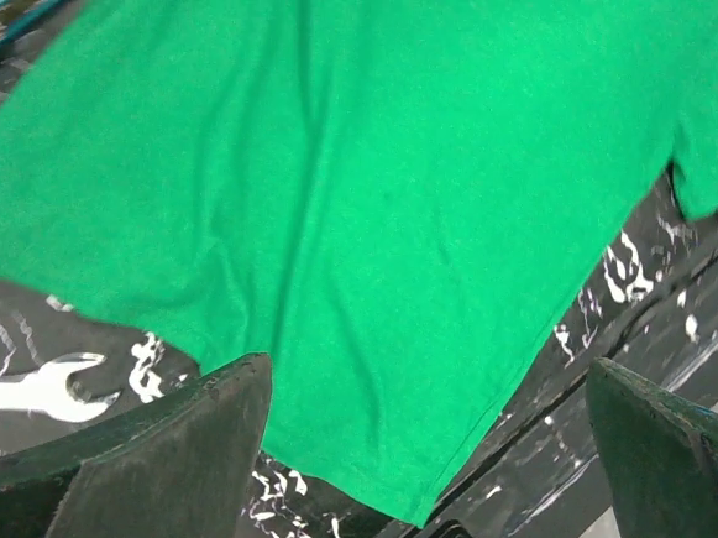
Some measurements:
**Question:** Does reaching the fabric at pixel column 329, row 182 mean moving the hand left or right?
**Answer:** Left.

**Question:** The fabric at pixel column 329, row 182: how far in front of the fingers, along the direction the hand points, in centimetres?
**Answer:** About 21.2cm.

